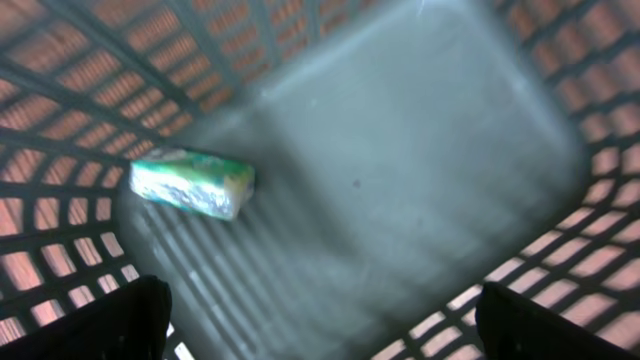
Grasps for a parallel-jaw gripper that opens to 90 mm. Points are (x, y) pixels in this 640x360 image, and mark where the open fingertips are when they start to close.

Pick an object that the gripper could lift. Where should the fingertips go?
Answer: [[198, 220], [219, 148]]

